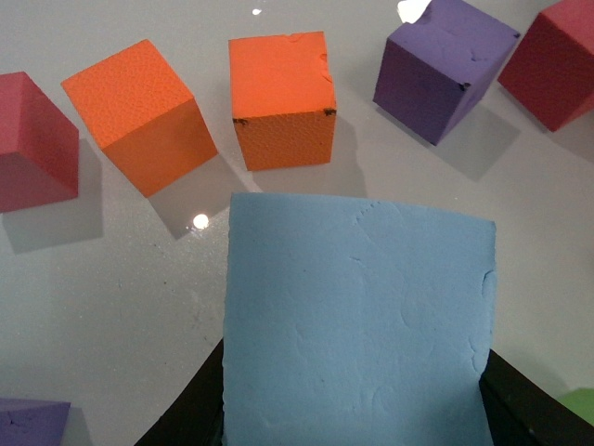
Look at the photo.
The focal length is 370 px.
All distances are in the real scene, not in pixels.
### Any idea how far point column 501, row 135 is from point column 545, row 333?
142 millimetres.

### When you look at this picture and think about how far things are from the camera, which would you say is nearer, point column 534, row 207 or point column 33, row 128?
Point column 33, row 128.

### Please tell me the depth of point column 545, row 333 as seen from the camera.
219 millimetres.

